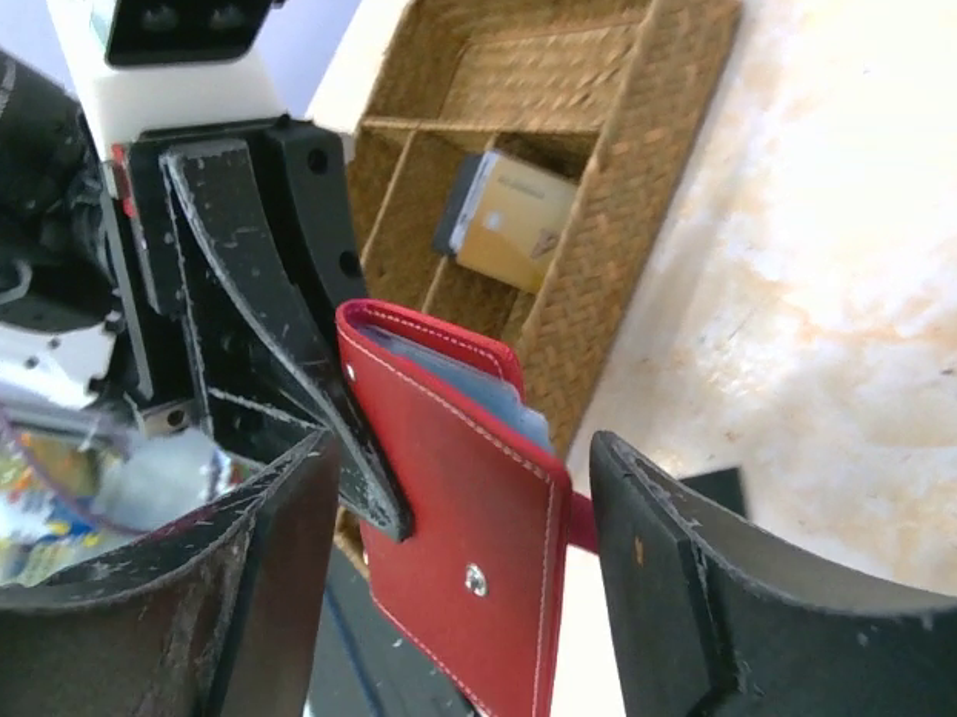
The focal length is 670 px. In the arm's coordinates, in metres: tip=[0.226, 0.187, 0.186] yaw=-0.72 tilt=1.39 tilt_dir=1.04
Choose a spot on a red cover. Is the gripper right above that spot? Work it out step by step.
Red cover: at (485, 485)
Spot straight below the gripper: (465, 444)
Offset right in the image ≈ -0.001 m
Offset up in the image ≈ -0.008 m
Image right, in the arm's axes = (cos(yaw), sin(yaw)) = (cos(-0.72), sin(-0.72)) = (0.752, -0.659)
Image up, in the arm's axes = (-sin(yaw), cos(yaw)) = (0.659, 0.752)
Move = offset right · image right + offset up · image up = -0.001 · (0.752, -0.659) + (-0.008) · (0.659, 0.752) = (-0.006, -0.005) m
Target = tip + move = (0.226, 0.187) + (-0.006, -0.005) = (0.220, 0.182) m
Length of the move = √((-0.006)² + (-0.005)²) = 0.008 m
Lined up (within 0.02 m)? 0.008 < 0.02, so yes
